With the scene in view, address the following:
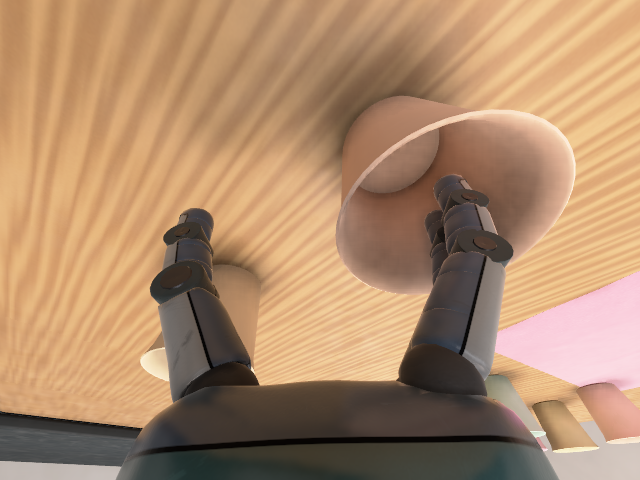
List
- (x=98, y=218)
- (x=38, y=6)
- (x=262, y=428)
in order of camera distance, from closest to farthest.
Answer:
(x=262, y=428) < (x=38, y=6) < (x=98, y=218)

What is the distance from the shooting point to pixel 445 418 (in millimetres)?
35

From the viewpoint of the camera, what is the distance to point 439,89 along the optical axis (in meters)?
0.134

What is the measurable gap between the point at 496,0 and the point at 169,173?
8.43 inches

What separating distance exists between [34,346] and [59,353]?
1.24 inches

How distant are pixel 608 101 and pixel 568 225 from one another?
0.106 meters

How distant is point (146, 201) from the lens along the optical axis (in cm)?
18.2

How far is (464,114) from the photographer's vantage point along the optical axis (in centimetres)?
6.4

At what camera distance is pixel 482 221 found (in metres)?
0.077

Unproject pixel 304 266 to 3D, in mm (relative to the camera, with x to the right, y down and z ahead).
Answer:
(-16, 27, 234)

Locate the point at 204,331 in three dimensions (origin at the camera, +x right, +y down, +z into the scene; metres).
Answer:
(-0.031, 0.025, 0.062)

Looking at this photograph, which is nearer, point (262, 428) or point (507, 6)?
point (262, 428)

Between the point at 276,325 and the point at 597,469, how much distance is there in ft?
6.072

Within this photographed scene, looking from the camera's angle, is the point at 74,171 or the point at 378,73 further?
the point at 74,171

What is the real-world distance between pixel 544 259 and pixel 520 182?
20.2 centimetres

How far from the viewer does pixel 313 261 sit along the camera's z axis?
22.9 cm

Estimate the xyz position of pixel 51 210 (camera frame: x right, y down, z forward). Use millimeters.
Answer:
(-219, -24, 186)

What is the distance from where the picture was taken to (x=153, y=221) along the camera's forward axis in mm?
195

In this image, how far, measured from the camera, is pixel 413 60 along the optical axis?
125 mm

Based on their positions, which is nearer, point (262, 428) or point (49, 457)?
point (262, 428)

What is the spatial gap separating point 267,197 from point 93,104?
4.52 inches

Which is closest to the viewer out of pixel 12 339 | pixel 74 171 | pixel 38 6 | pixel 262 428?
pixel 262 428

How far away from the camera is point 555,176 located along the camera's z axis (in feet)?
0.264
